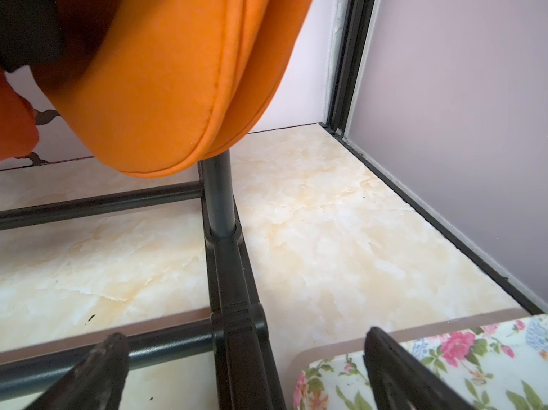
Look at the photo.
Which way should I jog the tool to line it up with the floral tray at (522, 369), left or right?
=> Right, I think.
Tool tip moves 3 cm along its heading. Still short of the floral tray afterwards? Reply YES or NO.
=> YES
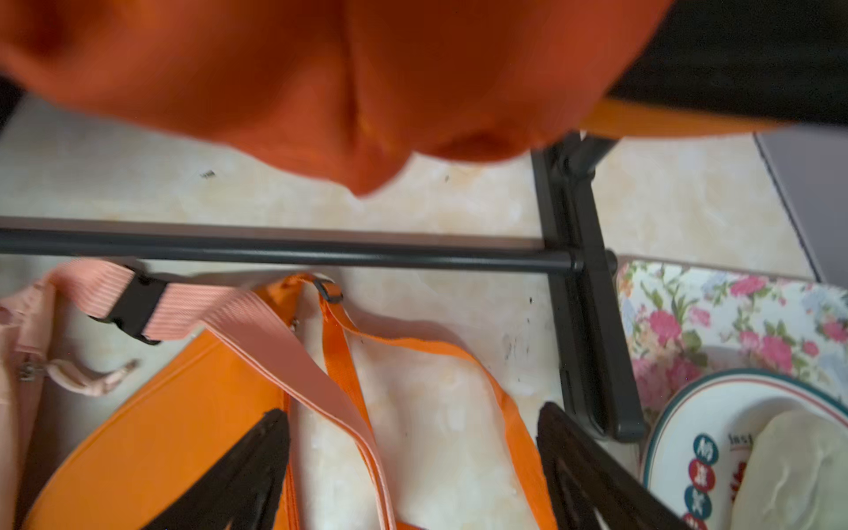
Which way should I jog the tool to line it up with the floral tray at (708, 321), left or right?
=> Right, I think.
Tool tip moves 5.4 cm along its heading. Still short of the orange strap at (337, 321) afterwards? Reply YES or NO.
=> YES
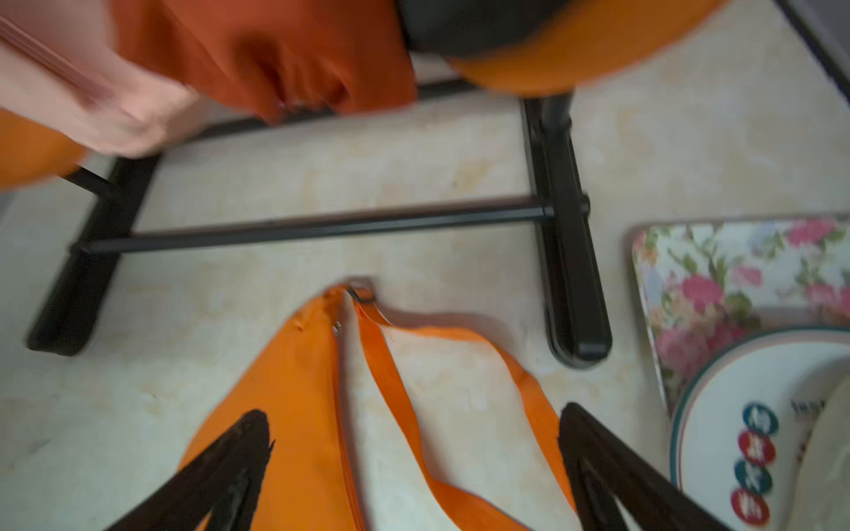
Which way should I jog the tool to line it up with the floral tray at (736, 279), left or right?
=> Right, I think.
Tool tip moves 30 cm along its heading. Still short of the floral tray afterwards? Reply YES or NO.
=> NO
